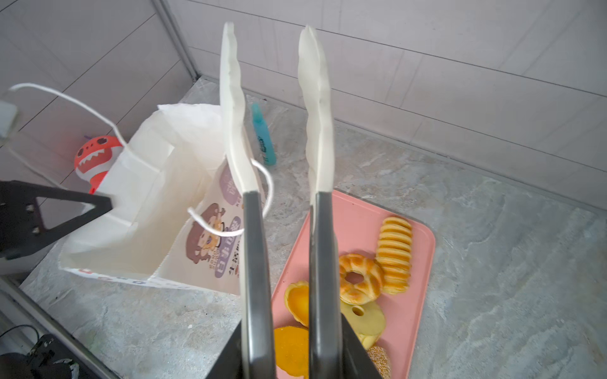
Q: Is the spot at pixel x=528, y=158 less than 0.3 m away from where the picture was taken?
(A) Yes
(B) No
A: B
Q: So how far away from us is the spot at pixel x=212, y=13 in this picture?
(A) 0.306 m
(B) 0.546 m
A: B
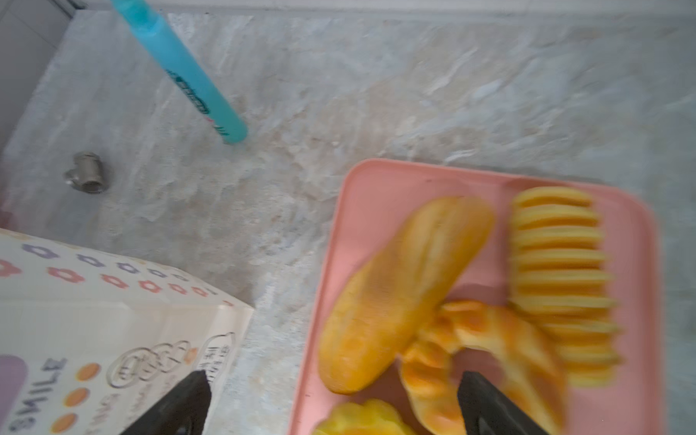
Q: Is the spot at pixel x=278, y=308 less than 0.1 m away from where the picture was taken?
(A) Yes
(B) No
A: B
Q: So how far away from us is the spot at pixel x=617, y=264 in this picture?
(A) 0.132 m
(B) 0.042 m
(C) 0.236 m
(D) 0.075 m
A: C
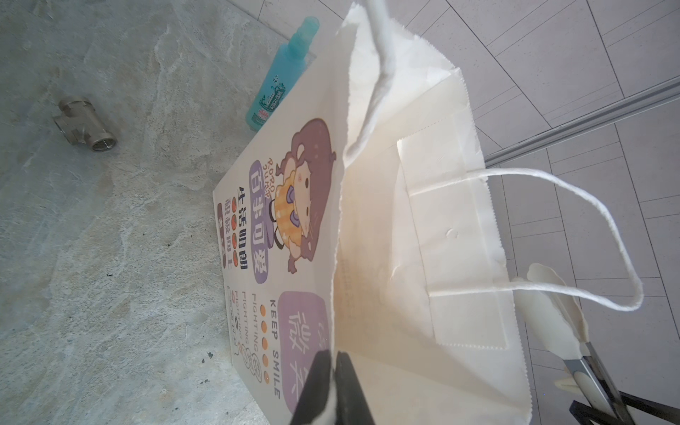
Q: Is the spot at pixel x=121, y=162 less than 0.1 m away from where the picture was taken?
(A) Yes
(B) No
A: B
Q: So how far away from us is the spot at pixel x=324, y=154 in this picture?
(A) 0.165 m
(B) 0.112 m
A: B
